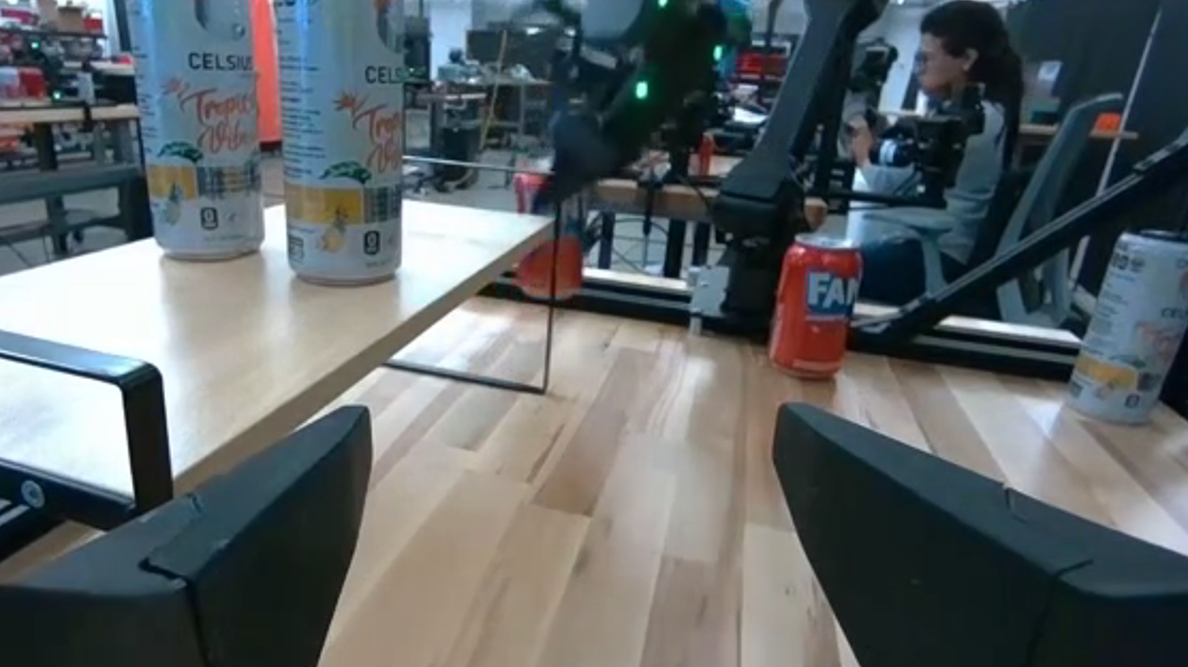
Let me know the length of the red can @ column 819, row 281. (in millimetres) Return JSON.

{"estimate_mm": 126}

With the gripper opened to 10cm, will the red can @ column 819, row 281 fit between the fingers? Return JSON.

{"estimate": true}

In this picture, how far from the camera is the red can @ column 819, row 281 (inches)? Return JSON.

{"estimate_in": 24.1}

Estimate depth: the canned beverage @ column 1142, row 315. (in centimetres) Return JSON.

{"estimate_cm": 52.9}

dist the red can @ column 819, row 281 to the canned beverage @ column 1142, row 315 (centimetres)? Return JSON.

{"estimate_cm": 23.3}

